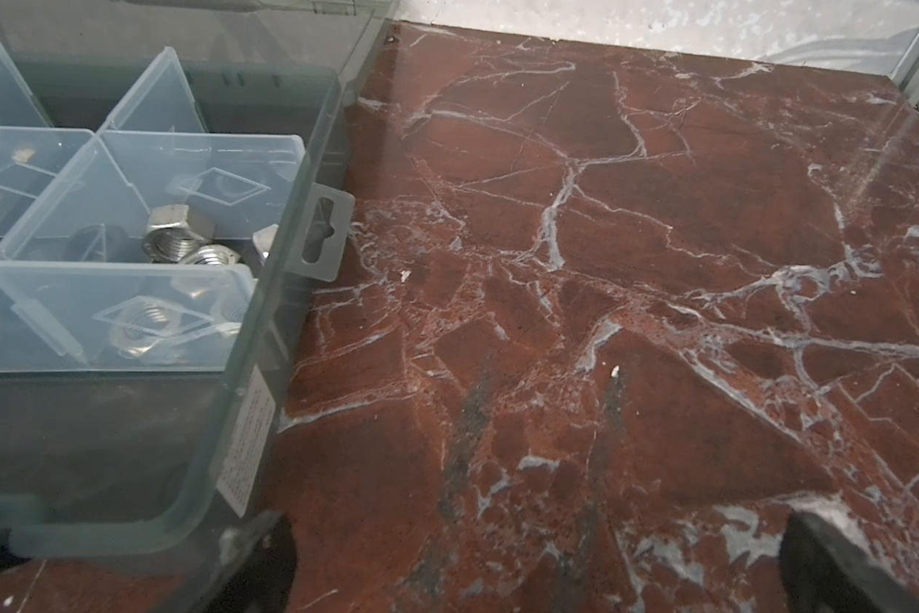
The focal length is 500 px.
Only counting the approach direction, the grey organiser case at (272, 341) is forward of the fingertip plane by 0.071 meters.
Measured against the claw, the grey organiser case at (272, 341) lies left.
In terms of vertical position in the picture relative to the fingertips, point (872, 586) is further down.
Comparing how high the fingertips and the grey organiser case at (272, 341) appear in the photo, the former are lower.
